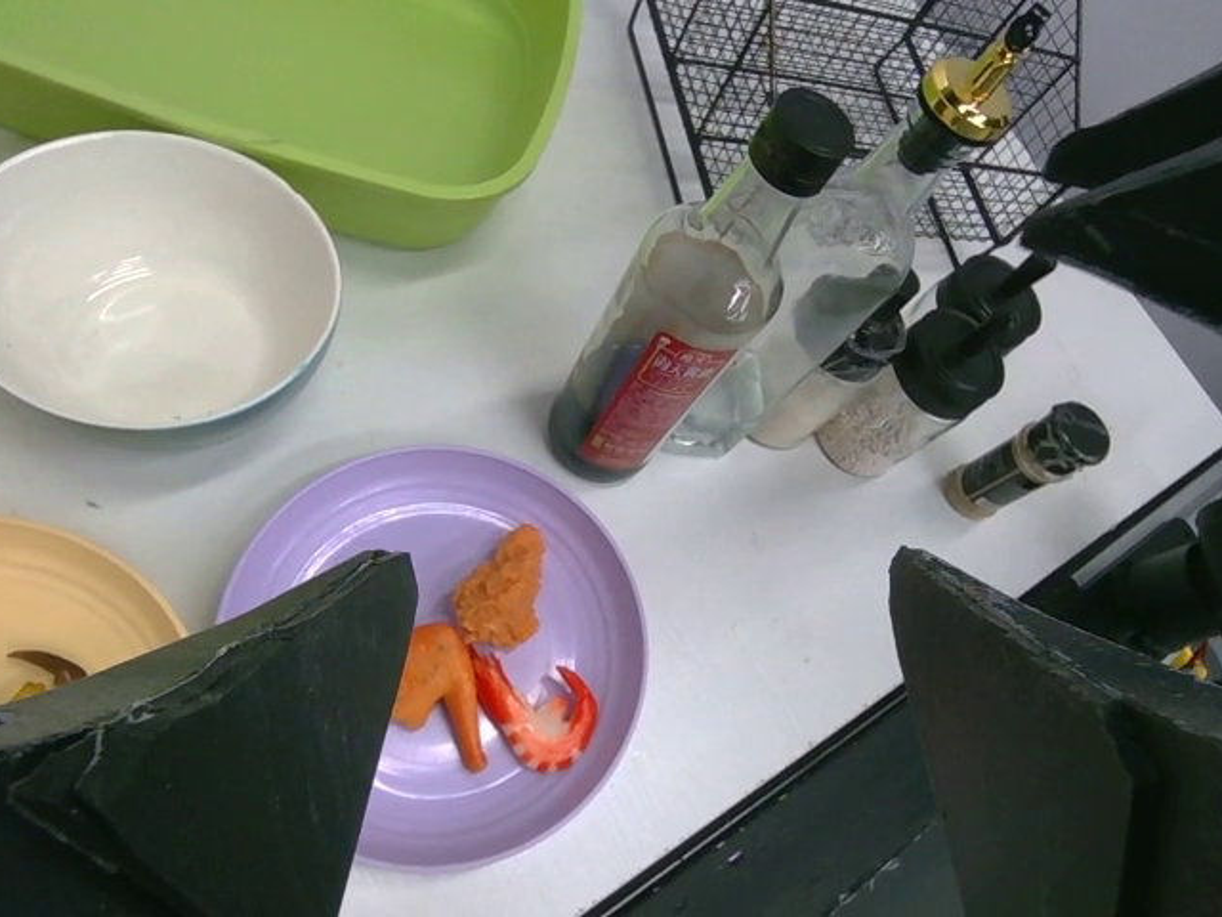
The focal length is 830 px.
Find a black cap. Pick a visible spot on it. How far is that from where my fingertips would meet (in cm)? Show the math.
Where the fingertips would meet: at (648, 569), depth ≈ 14.9 cm
Black cap: at (799, 148), depth ≈ 27.3 cm
Forward = object depth − fingertip depth = 27.3 − 14.9 = 12.4 cm
Right of the fingertips ≈ 4.8 cm
Down from the fingertips ≈ -12.3 cm
Straight-line distance = √(forward² + right² + down²) = √(12.4² + 4.8² + (-12.3)²) = 18.1 cm
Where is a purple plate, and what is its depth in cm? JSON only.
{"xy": [422, 501], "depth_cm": 42.5}
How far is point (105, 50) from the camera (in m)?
0.473
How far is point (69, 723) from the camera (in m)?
0.070
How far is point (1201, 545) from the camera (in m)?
0.521
